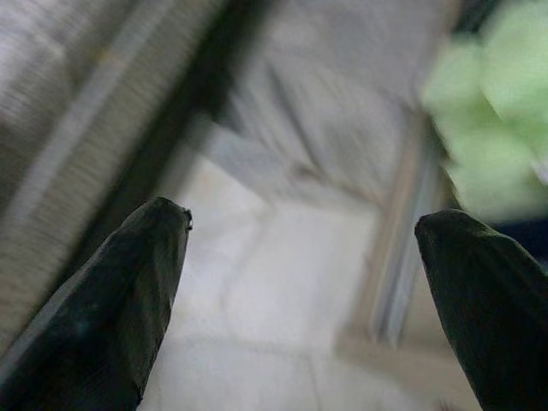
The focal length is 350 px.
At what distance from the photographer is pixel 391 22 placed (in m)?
0.843

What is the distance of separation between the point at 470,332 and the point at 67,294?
8.1 centimetres

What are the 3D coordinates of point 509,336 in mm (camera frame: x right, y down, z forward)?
(43, 25, 64)

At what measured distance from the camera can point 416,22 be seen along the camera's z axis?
0.843 m

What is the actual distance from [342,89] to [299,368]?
593 millimetres

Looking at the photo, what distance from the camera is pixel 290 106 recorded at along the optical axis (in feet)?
2.554

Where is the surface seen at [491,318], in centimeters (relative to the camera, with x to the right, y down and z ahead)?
(4.3, 2.3, 6.8)

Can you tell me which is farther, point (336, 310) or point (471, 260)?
point (336, 310)

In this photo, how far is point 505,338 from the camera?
6.5 cm

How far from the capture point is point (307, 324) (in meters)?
0.616

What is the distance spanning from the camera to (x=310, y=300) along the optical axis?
0.630 metres

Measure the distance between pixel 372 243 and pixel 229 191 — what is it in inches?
11.50

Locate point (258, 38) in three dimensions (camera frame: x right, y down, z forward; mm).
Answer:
(-39, -394, 825)

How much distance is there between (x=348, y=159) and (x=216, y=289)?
1.221ft

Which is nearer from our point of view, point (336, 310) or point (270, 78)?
point (336, 310)

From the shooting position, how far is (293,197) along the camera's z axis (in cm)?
69.1

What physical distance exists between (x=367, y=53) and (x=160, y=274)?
0.872 meters

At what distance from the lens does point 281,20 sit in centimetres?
84.3

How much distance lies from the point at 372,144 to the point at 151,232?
720mm

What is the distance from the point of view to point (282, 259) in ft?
2.133

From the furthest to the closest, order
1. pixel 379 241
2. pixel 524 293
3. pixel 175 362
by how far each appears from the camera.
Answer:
pixel 379 241 > pixel 175 362 > pixel 524 293

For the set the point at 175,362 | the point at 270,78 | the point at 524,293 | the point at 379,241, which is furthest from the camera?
the point at 270,78
